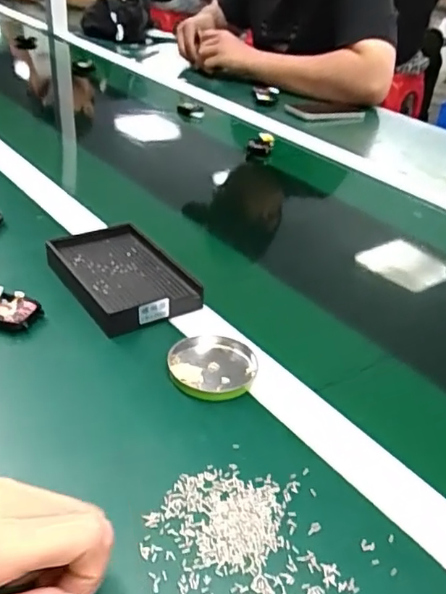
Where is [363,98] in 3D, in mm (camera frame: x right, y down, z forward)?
(277, -383, 1174)

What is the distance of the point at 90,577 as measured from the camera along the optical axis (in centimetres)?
22.1

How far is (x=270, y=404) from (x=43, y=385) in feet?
0.539

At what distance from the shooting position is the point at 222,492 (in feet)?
1.052

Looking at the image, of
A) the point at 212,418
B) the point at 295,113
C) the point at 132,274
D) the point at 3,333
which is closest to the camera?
the point at 212,418

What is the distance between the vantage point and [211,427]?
0.371 meters

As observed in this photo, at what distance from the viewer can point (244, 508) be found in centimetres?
31.1

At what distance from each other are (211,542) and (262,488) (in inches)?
1.93

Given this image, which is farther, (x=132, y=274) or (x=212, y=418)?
(x=132, y=274)

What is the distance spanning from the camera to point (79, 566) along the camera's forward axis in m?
0.218

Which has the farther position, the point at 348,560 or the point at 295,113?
the point at 295,113

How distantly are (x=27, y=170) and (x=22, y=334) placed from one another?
1.264 feet

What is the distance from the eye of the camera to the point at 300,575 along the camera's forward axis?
0.280 meters

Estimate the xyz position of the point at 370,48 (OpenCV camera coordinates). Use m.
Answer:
(0.275, -0.457, 1.128)

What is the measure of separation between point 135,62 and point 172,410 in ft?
3.609

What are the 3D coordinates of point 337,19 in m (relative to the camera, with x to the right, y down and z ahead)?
(0.233, -0.562, 1.245)

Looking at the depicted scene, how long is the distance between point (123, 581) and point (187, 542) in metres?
0.040

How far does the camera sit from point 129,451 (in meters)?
0.346

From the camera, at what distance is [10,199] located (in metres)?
0.632

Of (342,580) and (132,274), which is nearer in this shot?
(342,580)

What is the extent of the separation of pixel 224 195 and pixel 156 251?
0.922 meters

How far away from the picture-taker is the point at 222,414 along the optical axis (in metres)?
0.383

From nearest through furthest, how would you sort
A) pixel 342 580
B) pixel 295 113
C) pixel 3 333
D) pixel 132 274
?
pixel 342 580
pixel 3 333
pixel 132 274
pixel 295 113
